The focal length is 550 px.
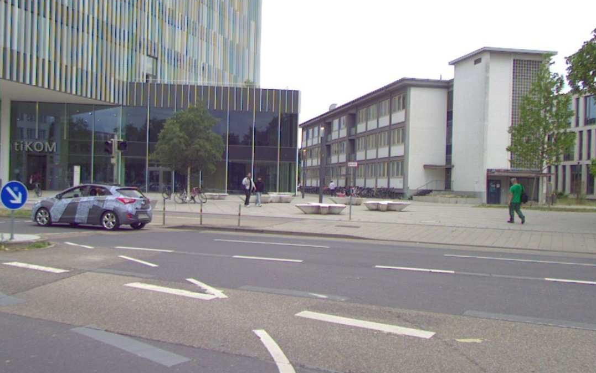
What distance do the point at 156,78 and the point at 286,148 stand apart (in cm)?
1497

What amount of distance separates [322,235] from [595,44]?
1307 centimetres

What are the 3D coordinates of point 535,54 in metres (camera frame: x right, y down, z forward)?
(20.33, -10.94, 49.98)

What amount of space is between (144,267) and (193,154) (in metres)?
22.4

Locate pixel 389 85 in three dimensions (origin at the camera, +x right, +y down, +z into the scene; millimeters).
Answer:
(9202, -9955, 57519)

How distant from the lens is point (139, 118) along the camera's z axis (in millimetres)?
49985

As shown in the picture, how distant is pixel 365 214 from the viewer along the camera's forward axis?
82.8 feet

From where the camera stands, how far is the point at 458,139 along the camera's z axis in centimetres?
5295

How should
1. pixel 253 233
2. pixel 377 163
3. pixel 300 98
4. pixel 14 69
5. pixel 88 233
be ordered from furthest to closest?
pixel 377 163 → pixel 300 98 → pixel 14 69 → pixel 253 233 → pixel 88 233

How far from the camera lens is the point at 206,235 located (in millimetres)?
16194

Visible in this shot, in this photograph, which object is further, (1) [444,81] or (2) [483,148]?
(1) [444,81]

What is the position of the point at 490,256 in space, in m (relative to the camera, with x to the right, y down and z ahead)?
(4.30, 1.52, 12.95)

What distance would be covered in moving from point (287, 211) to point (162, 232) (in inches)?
404

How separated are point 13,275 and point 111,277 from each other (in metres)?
1.42

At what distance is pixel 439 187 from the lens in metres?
55.2

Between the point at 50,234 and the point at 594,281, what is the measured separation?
12302 mm

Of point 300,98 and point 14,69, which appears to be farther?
point 300,98

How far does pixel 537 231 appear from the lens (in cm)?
1953

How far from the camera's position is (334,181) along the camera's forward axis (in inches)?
3042

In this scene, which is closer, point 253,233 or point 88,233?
point 88,233

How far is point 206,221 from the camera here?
66.8 ft

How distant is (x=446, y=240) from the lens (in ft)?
56.3

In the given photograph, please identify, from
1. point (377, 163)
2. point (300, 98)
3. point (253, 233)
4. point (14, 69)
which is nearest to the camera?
point (253, 233)
